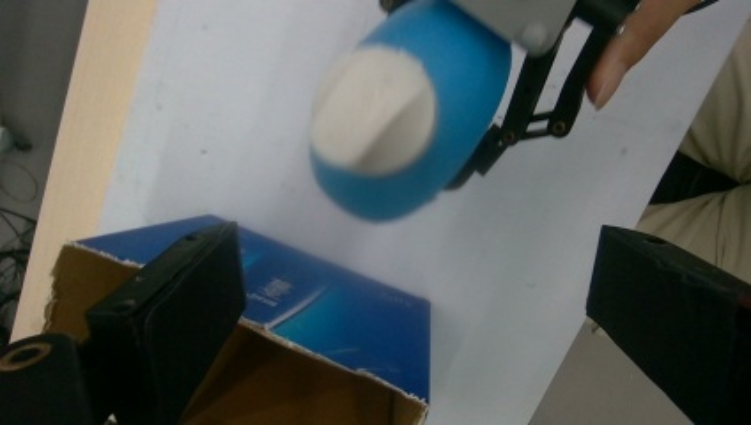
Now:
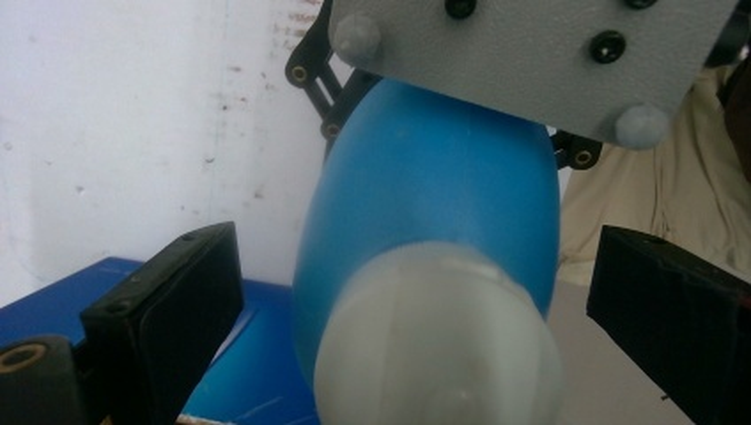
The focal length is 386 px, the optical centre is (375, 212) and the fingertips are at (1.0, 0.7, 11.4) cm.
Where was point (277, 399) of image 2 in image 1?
[355, 349]
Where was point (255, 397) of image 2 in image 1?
[340, 341]
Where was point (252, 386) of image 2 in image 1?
[336, 334]
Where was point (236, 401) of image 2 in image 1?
[326, 339]
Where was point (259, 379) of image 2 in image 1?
[341, 331]
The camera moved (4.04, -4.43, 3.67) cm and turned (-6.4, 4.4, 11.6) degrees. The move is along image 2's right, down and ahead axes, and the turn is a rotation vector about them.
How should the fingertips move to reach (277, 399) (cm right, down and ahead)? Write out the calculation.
Match in image 1: (355, 349)
Lens distortion: small
Without the rotation = (355, 349) rotated by (6.4, -4.4, -11.6) degrees = (349, 307)
Parallax in y = 307 - 399 = -92 px
Pixels from centre = 307 - 212 = 95 px
Depth = (focal length * move down - pixels from centre * move ahead) / parallax = (386 * (-4.43) - 95 * 3.67) / (-92) = (-1709.98 - 348.65) / (-92) = -2058.63 / (-92) = 22.4 cm
Right of the camera = (x - centre x) * depth / focal length = (277 - 375) * 22.4 / 386 = -5.7 cm
Down from the camera = (y - centre y) * depth / focal length = (399 - 212) * 22.4 / 386 = 10.9 cm
Offset = (right, down, depth) - fingertips = (-5.7, 10.9, 22.4) - (1.0, 0.7, 11.4) = (-6.7, 10.2, 11.0) cm
Between the fingers? no
